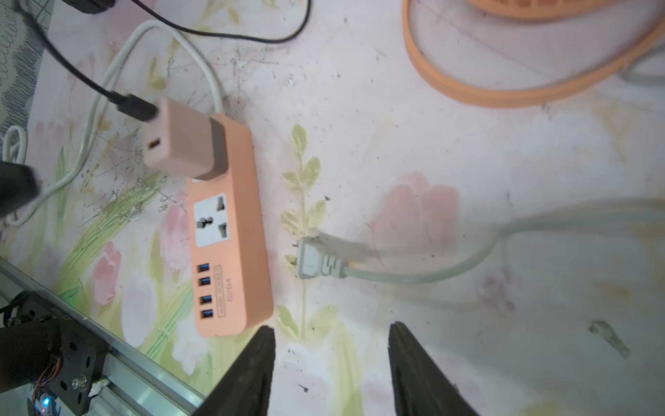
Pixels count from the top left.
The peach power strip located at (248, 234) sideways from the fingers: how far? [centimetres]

6.4 centimetres left

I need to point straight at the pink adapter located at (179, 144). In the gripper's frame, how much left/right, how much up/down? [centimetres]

9.6 centimetres left; 5.3 centimetres up

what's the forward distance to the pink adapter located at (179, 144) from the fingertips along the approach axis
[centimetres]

around 8.4 centimetres

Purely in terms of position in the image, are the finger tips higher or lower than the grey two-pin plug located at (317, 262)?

lower

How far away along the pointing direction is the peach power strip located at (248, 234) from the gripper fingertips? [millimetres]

around 88 millimetres

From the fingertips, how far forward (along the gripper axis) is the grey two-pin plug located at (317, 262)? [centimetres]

around 6.1 centimetres

